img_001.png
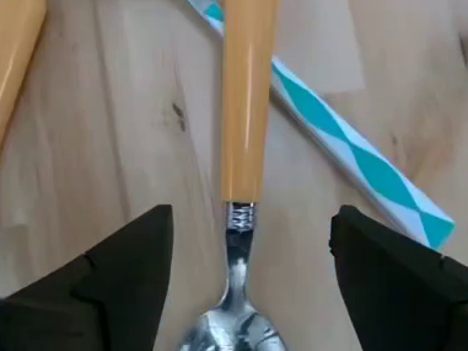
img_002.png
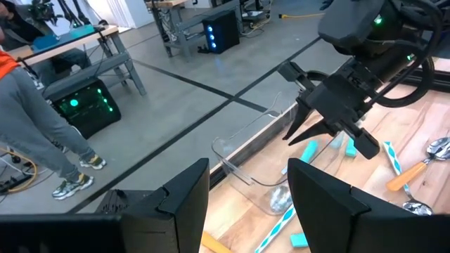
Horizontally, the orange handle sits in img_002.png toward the right.
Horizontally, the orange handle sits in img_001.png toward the left.
